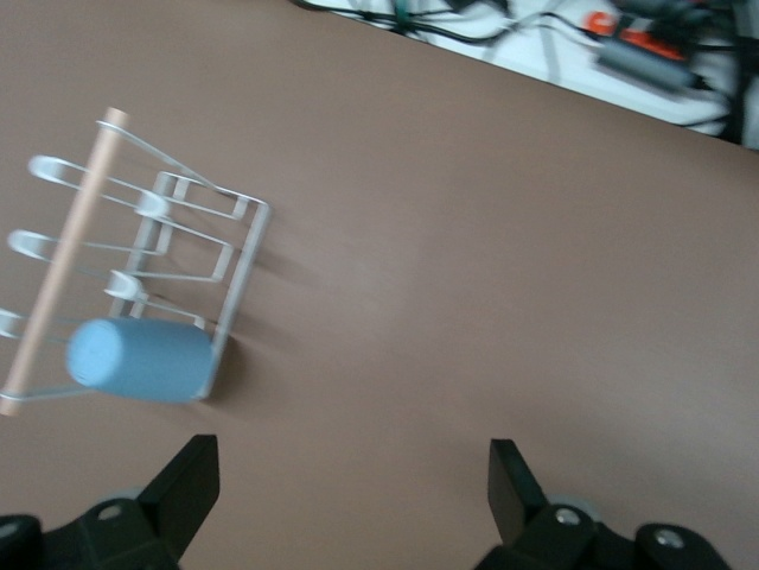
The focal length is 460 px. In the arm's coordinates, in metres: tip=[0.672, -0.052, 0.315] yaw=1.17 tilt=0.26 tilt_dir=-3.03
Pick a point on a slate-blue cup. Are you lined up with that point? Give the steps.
Slate-blue cup: pixel (140, 360)
Going straight down, the gripper lands at: (414, 391)
Offset right in the picture ≈ -0.214 m
Offset up in the picture ≈ 0.035 m
Picture right, in the arm's axes = (cos(yaw), sin(yaw)) = (cos(1.17), sin(1.17)) = (0.390, 0.921)
Picture up, in the arm's axes = (-sin(yaw), cos(yaw)) = (-0.921, 0.390)
Move = offset right * picture right + offset up * picture up = -0.214 * (0.390, 0.921) + 0.035 * (-0.921, 0.390) = (-0.116, -0.183) m
Target = tip + move = (0.672, -0.052) + (-0.116, -0.183) = (0.556, -0.235) m
Distance to move = sqrt((-0.116)^2 + (-0.183)^2) = 0.217 m
Lined up (within 0.02 m)? 0.217 >= 0.02, so no
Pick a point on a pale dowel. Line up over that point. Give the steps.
Pale dowel: pixel (65, 255)
Going straight down, the gripper lands at: (414, 391)
Offset right in the picture ≈ -0.255 m
Offset up in the picture ≈ 0.117 m
Picture right, in the arm's axes = (cos(yaw), sin(yaw)) = (cos(1.17), sin(1.17)) = (0.390, 0.921)
Picture up, in the arm's axes = (-sin(yaw), cos(yaw)) = (-0.921, 0.390)
Move = offset right * picture right + offset up * picture up = -0.255 * (0.390, 0.921) + 0.117 * (-0.921, 0.390) = (-0.207, -0.189) m
Target = tip + move = (0.672, -0.052) + (-0.207, -0.189) = (0.465, -0.241) m
Distance to move = sqrt((-0.207)^2 + (-0.189)^2) = 0.280 m
Lined up before moving (within 0.02 m)? 0.280 >= 0.02, so no
